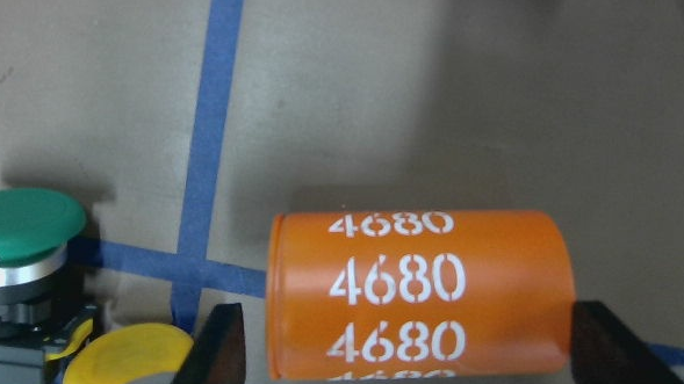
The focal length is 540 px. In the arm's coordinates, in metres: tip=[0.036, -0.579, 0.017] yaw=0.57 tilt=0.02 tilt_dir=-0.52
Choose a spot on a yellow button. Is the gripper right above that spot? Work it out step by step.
Yellow button: at (139, 350)
Going straight down, the gripper lands at: (402, 313)
Error right in the image ≈ -0.082 m
Error up in the image ≈ -0.014 m
Image right, in the arm's axes = (cos(yaw), sin(yaw)) = (cos(0.57), sin(0.57)) = (0.842, 0.540)
Image up, in the arm's axes = (-sin(yaw), cos(yaw)) = (-0.540, 0.842)
Move = error right × image right + error up × image up = -0.082 × (0.842, 0.540) + (-0.014) × (-0.540, 0.842) = (-0.061, -0.056) m
Target = tip + move = (0.036, -0.579) + (-0.061, -0.056) = (-0.025, -0.635) m
Length of the move = √((-0.061)² + (-0.056)²) = 0.083 m
Lined up (within 0.02 m)? 0.083 ≥ 0.02, so no
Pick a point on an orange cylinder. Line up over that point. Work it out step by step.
Orange cylinder: at (387, 295)
Going straight down, the gripper lands at: (402, 313)
Error right in the image ≈ -0.006 m
Error up in the image ≈ 0.017 m
Image right, in the arm's axes = (cos(yaw), sin(yaw)) = (cos(0.57), sin(0.57)) = (0.842, 0.540)
Image up, in the arm's axes = (-sin(yaw), cos(yaw)) = (-0.540, 0.842)
Move = error right × image right + error up × image up = -0.006 × (0.842, 0.540) + 0.017 × (-0.540, 0.842) = (-0.014, 0.011) m
Target = tip + move = (0.036, -0.579) + (-0.014, 0.011) = (0.022, -0.568) m
Length of the move = √((-0.014)² + 0.011²) = 0.018 m
Lined up before the move (within 0.02 m)? 0.018 < 0.02, so yes
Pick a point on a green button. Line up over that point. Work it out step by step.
Green button: at (30, 222)
Going straight down, the gripper lands at: (402, 313)
Error right in the image ≈ -0.107 m
Error up in the image ≈ 0.031 m
Image right, in the arm's axes = (cos(yaw), sin(yaw)) = (cos(0.57), sin(0.57)) = (0.842, 0.540)
Image up, in the arm's axes = (-sin(yaw), cos(yaw)) = (-0.540, 0.842)
Move = error right × image right + error up × image up = -0.107 × (0.842, 0.540) + 0.031 × (-0.540, 0.842) = (-0.107, -0.032) m
Target = tip + move = (0.036, -0.579) + (-0.107, -0.032) = (-0.071, -0.611) m
Length of the move = √((-0.107)² + (-0.032)²) = 0.112 m
Lined up before the move (within 0.02 m)? 0.112 ≥ 0.02, so no
